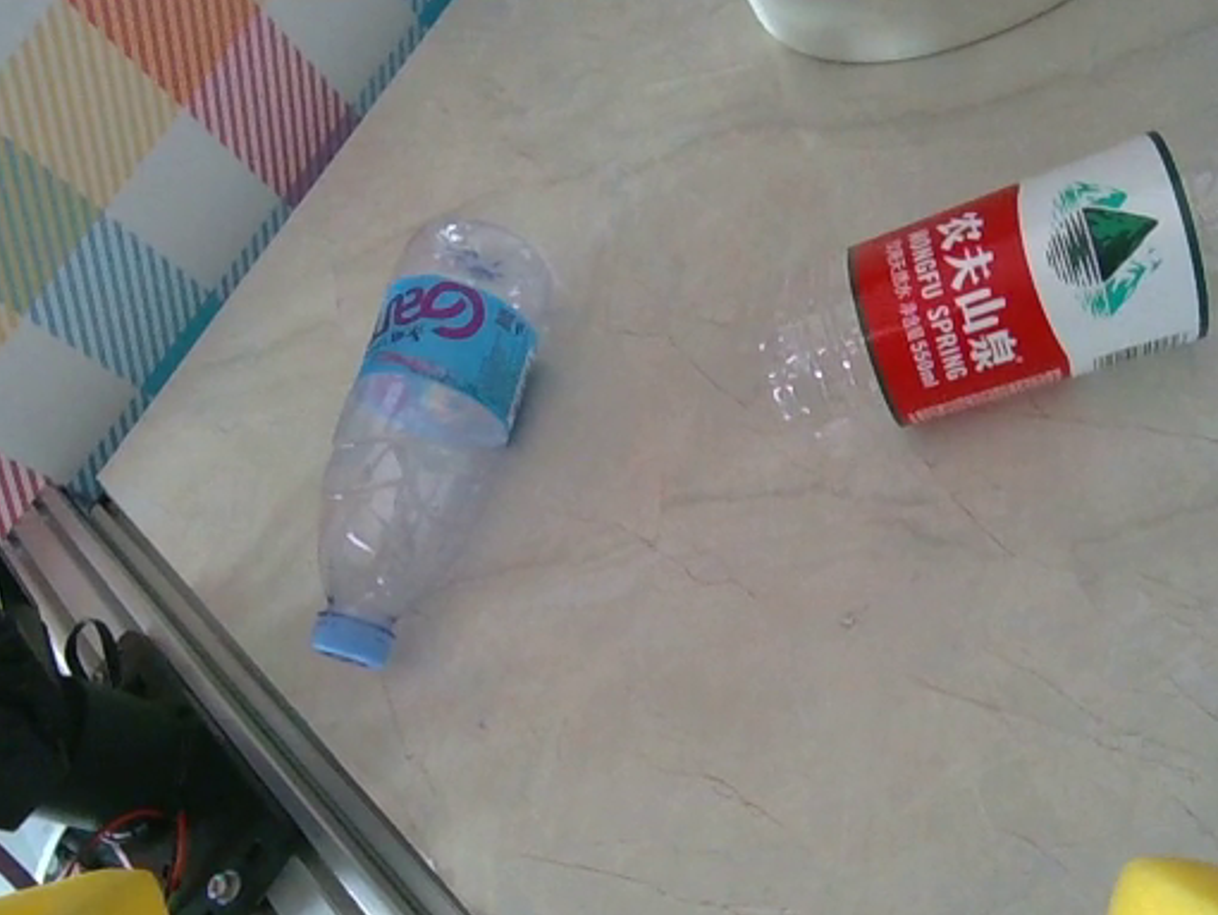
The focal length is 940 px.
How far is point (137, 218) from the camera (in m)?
0.633
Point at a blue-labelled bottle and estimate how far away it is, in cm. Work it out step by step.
Position in the image: (428, 392)
Opposite edges: (341, 658), (499, 227)
Span in the image = √((499 − 341)² + (658 − 227)²) = 459 px
Real span ≈ 19.9 cm
Depth = focal length × real span / span in the image = 940 × 19.9 / 459 = 40.8 cm
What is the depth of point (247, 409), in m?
0.565
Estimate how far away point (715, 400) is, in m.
0.384
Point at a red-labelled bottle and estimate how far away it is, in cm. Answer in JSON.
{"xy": [1025, 283], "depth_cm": 26.9}
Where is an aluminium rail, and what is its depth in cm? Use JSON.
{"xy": [318, 820], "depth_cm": 39.8}
